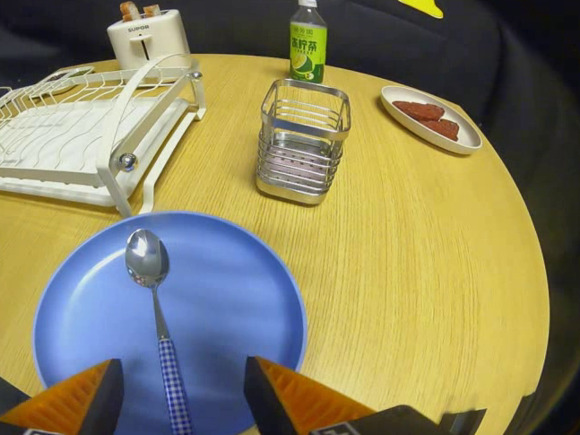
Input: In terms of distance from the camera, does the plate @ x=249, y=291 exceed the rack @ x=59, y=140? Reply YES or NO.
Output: NO
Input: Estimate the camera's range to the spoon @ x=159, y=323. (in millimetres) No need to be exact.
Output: 176 millimeters
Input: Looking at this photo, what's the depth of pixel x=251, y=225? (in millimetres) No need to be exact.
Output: 257 millimeters
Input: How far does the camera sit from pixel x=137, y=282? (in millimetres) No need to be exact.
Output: 190 millimeters
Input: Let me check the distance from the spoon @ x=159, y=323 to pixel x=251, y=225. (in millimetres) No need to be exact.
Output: 124 millimeters
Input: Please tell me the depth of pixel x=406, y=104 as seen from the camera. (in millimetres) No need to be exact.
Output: 465 millimeters
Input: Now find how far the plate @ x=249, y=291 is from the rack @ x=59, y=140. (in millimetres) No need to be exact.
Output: 358 millimeters
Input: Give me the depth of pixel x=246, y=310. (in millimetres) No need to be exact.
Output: 192 millimeters
